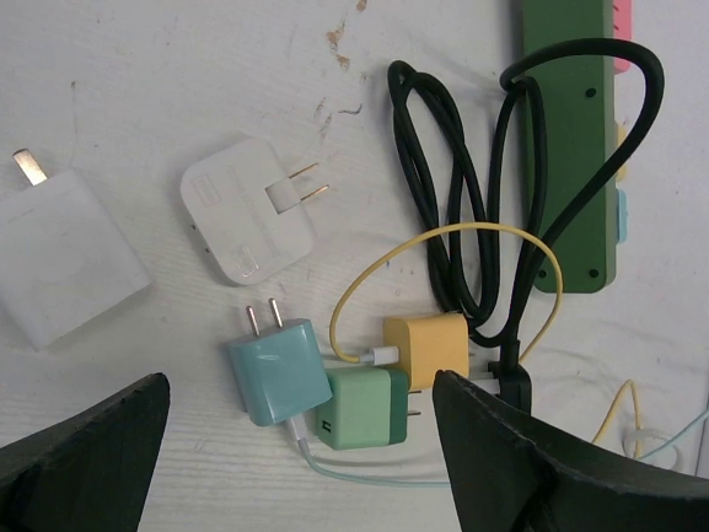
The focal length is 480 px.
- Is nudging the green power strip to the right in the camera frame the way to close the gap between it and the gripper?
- No.
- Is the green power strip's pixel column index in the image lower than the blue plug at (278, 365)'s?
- No.
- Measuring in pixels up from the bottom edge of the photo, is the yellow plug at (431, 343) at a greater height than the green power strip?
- No.
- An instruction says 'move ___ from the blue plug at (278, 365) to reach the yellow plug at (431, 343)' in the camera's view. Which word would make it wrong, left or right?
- Left.
